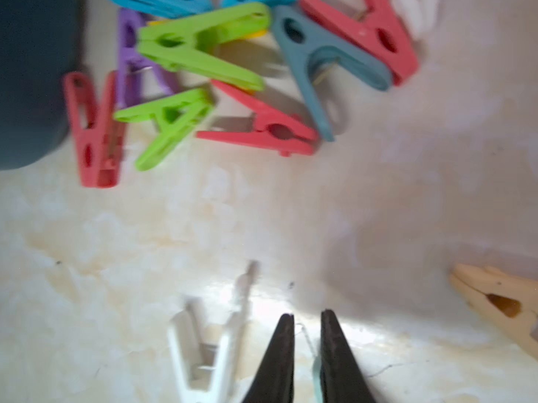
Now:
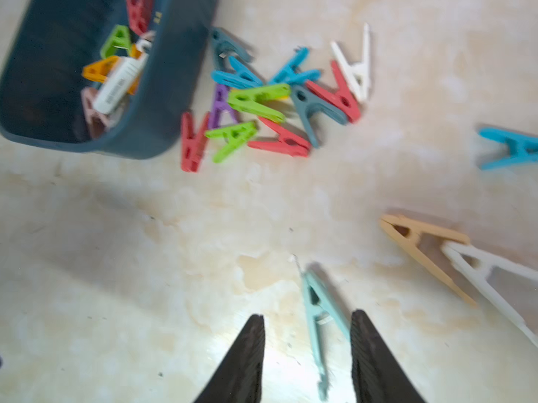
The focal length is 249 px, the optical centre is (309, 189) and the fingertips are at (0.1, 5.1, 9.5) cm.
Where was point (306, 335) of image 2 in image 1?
out of view
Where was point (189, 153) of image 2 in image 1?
[91, 157]
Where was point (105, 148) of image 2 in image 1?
out of view
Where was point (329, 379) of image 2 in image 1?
out of view
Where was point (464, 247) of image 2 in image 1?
out of view
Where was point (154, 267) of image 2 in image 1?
[80, 339]
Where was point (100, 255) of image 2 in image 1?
out of view
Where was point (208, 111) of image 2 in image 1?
[114, 71]
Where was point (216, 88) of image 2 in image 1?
[121, 18]
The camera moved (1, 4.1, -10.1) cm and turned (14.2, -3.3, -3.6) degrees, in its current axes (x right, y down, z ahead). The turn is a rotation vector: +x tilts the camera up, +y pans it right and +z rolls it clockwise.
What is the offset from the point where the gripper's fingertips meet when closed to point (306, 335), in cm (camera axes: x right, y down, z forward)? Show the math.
Match in image 1: out of view, so can't triangulate
Depth by eye ≈ 19.3 cm
Right of the camera ≈ -0.2 cm
Down from the camera ≈ 10.6 cm
Offset = (right, down, depth) − fingertips = (-0.2, 10.6, 19.3) − (0.1, 5.1, 9.5) = (-0.3, 5.5, 9.8) cm
Between the fingers? no
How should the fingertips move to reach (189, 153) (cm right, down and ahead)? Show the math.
Match in image 1: (91, 157)
Lens distortion: small
With the camera's turn undone = (91, 157) rotated by (-14.2, 3.3, 3.6) degrees = (117, 207)
Parallax in x = 117 − 189 = -72 px
Pixels from centre = 117 − 309 = -192 px
Depth = (focal length × move right − pixels from centre × move ahead) ÷ parallax = (249 × 1 − (-192) × (-10.1)) ÷ (-72) = (249 − 1939.2) ÷ (-72) = -1690.2 ÷ (-72) = 23.5 cm
Right of the camera ≈ -11.4 cm
Down from the camera ≈ -3.2 cm
Offset = (right, down, depth) − fingertips = (-11.4, -3.2, 23.5) − (0.1, 5.1, 9.5) = (-11.5, -8.3, 14.0) cm
Between the fingers? no
